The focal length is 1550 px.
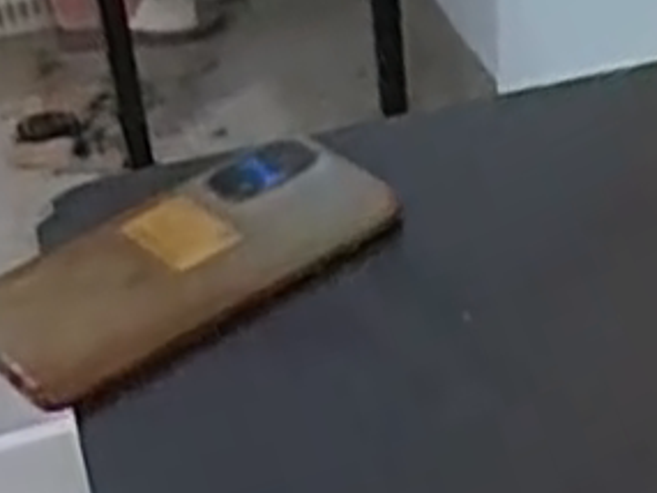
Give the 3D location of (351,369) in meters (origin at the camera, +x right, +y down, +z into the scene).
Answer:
(0.008, 0.045, 0.561)

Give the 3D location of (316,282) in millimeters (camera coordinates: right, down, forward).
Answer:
(-4, 14, 600)

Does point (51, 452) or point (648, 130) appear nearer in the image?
point (648, 130)

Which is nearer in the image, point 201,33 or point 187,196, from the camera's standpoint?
point 187,196

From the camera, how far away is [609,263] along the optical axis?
1.900ft

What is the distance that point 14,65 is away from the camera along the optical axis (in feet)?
7.02

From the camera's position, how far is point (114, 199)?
0.65 metres

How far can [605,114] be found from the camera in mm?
650

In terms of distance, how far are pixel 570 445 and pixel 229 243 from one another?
0.16 m

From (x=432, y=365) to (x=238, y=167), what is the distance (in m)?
0.13

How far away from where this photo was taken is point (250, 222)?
613 millimetres

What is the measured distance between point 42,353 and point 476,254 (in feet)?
0.55

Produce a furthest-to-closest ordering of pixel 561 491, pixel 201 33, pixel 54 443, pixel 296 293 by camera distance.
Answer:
pixel 201 33
pixel 54 443
pixel 296 293
pixel 561 491

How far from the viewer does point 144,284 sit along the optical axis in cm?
58.4

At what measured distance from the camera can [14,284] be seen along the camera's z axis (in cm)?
59.5

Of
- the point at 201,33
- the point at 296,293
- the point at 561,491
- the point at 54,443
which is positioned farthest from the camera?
the point at 201,33

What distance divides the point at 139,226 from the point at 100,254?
2.0 cm

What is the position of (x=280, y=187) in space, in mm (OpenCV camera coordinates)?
(-20, -24, 631)

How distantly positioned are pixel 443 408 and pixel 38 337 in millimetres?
149

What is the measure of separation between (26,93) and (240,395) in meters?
1.62

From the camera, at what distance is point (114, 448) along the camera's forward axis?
536 millimetres

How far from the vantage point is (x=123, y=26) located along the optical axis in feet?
7.00

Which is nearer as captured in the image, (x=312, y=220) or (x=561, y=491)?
(x=561, y=491)
